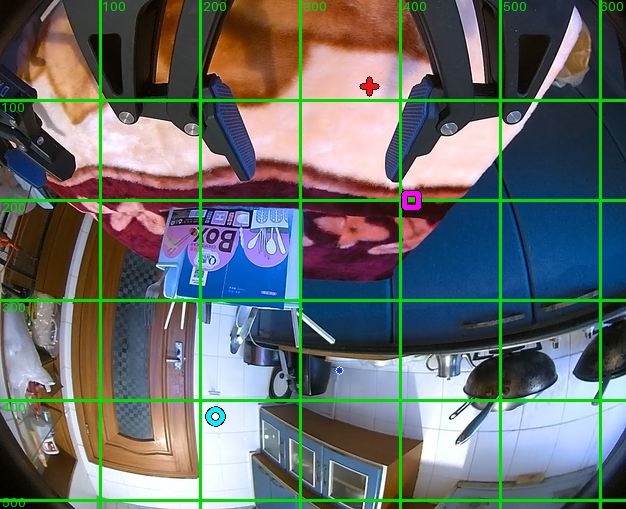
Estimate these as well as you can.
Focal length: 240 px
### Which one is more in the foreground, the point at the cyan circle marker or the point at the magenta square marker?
point at the magenta square marker

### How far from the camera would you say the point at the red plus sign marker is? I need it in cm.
12.7

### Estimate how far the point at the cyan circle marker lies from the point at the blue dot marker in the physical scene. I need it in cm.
92.3

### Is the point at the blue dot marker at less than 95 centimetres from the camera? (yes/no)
no

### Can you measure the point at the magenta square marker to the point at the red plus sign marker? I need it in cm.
14.7

